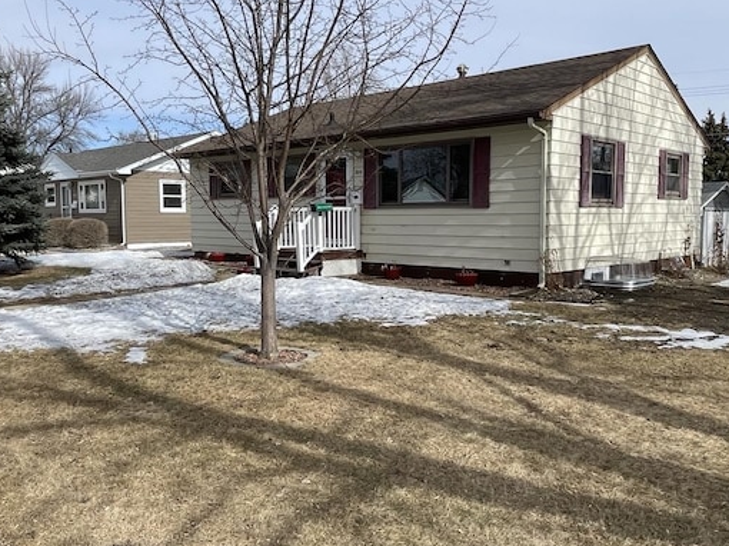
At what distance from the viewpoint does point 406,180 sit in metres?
12.2

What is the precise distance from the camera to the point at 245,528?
2.91 meters

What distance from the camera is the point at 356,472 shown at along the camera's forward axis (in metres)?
3.50

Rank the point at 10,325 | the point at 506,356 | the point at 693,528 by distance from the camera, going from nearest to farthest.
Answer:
1. the point at 693,528
2. the point at 506,356
3. the point at 10,325

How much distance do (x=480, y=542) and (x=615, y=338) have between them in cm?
477

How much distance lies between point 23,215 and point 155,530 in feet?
42.1

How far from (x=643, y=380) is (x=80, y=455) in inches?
166

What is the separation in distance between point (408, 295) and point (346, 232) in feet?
10.7

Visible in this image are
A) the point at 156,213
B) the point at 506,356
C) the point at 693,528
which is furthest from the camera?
the point at 156,213

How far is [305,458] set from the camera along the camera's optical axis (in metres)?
3.70

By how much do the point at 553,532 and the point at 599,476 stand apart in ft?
2.31

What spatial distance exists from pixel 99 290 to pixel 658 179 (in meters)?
11.4

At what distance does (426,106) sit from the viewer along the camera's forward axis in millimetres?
12600

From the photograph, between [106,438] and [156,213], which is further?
[156,213]

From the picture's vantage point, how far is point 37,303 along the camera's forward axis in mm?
10205

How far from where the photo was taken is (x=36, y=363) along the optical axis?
6.01 m

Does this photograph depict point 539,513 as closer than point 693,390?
Yes

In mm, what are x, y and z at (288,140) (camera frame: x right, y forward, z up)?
(-641, 5470, 1112)

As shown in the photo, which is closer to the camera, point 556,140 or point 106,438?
point 106,438

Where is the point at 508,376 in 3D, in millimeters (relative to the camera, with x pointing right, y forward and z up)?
(1203, 5439, -867)

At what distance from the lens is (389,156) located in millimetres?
12432

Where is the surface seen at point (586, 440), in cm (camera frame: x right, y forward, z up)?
(135, 396, -102)

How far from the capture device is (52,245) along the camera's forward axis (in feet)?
77.4
